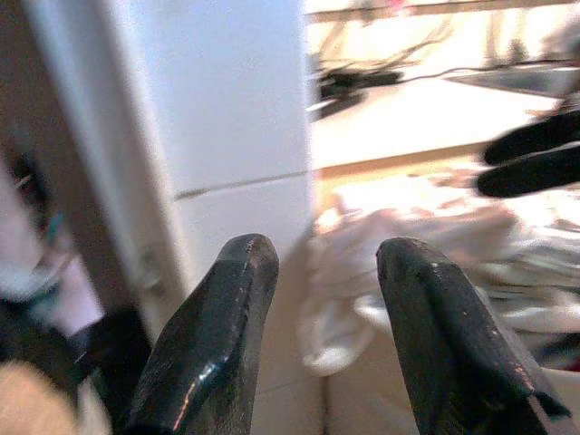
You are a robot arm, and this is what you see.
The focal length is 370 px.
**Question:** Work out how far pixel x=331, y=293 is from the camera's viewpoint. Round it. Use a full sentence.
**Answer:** From the lens, pixel x=331, y=293 is about 14 inches away.

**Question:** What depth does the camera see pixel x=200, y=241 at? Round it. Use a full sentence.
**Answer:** The distance between the lens and pixel x=200, y=241 is 13 inches.

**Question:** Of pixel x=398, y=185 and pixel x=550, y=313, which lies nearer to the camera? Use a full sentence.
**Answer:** Of pixel x=398, y=185 and pixel x=550, y=313, nearest the camera position is pixel x=550, y=313.

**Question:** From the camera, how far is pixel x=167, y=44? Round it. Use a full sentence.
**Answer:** The distance from the camera to pixel x=167, y=44 comes out to 10 inches.

